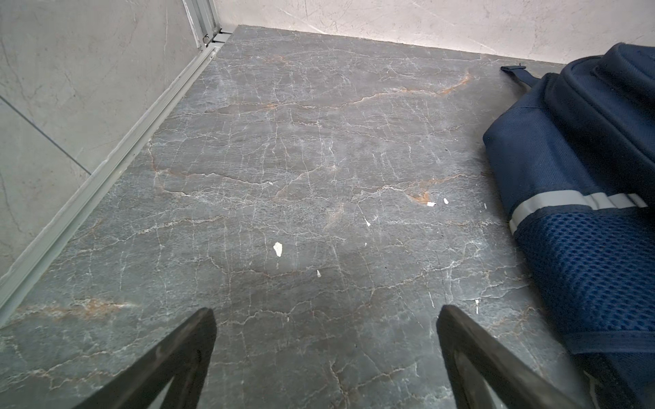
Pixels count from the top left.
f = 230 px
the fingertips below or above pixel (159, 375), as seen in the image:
Above
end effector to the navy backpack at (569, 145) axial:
10 centimetres
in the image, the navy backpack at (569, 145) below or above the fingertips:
Above
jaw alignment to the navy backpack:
Right 18 centimetres / up 5 centimetres
